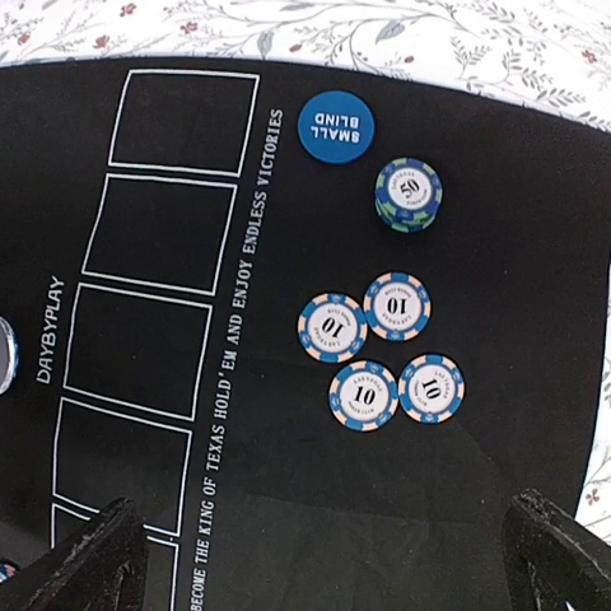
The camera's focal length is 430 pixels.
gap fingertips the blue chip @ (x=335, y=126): 23.4cm
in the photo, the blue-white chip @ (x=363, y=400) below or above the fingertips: above
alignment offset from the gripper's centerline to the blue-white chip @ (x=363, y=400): 2.5cm right and 6.7cm down
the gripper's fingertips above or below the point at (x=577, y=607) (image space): above
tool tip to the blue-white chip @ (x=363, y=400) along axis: 13.5cm
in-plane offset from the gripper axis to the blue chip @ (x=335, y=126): 1.0cm right and 7.8cm up
